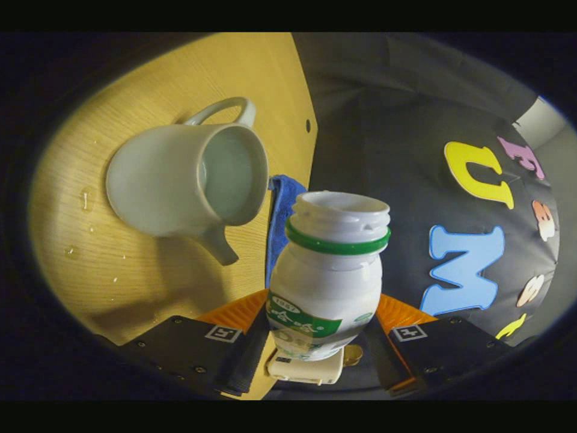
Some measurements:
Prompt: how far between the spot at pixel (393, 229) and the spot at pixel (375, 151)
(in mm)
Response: 284 millimeters.

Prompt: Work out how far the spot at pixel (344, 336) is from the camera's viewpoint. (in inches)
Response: 3.3 inches.

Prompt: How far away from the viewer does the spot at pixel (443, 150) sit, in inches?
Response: 16.0 inches.

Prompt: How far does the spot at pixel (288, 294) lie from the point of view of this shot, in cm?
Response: 7.8 centimeters.

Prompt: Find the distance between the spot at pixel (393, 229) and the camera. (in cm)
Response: 42.7 centimeters.

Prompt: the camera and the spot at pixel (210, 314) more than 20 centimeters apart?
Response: No.

